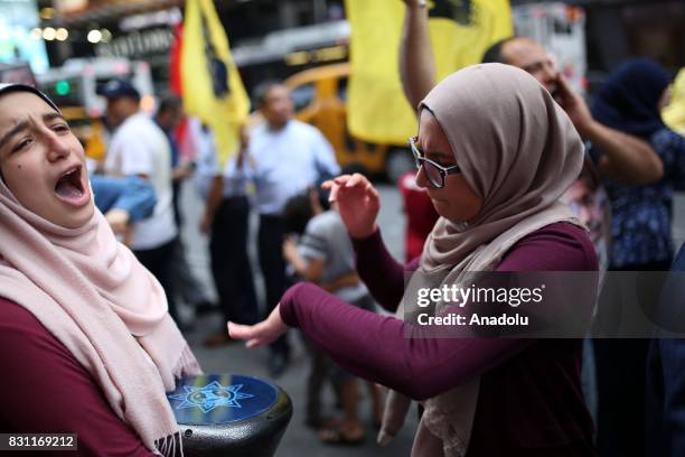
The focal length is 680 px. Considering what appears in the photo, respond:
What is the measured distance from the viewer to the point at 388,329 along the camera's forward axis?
138 centimetres

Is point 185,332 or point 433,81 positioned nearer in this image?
point 433,81

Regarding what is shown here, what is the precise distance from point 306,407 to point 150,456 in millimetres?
2776

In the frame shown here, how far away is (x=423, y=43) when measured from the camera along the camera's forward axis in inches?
90.0

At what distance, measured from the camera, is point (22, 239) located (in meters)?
1.41

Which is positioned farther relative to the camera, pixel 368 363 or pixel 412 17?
pixel 412 17

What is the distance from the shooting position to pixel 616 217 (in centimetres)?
285

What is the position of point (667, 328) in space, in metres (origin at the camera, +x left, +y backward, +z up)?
(-0.63, -1.31, -0.19)

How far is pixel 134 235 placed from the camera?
4.46m

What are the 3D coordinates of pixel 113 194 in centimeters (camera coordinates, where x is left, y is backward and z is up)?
(111, -330, 17)

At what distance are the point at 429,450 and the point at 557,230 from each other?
2.02 feet

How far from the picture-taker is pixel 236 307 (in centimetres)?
539

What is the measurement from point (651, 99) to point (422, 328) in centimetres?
202

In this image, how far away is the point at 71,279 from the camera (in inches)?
56.1

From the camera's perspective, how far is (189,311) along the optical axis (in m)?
6.42

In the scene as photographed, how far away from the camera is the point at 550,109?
4.81ft

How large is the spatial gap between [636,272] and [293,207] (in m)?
2.02

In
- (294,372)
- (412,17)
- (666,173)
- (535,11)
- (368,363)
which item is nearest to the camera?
(368,363)

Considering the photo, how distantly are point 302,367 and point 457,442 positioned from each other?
3.36 meters

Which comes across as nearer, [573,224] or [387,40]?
[573,224]

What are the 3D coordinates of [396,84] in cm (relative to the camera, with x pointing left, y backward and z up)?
(-25, -311, 66)

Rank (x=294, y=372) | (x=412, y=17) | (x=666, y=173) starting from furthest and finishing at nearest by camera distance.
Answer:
(x=294, y=372), (x=666, y=173), (x=412, y=17)

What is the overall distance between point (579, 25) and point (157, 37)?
743cm
